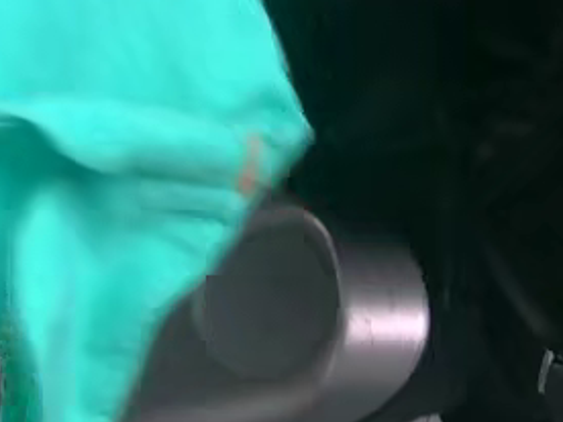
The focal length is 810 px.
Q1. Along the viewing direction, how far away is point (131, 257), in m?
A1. 0.134

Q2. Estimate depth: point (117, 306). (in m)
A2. 0.131

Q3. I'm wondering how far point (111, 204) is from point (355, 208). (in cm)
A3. 21.5

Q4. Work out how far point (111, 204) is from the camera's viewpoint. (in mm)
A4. 130

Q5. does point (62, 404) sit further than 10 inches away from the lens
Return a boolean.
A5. false

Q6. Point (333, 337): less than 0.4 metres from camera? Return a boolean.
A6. true

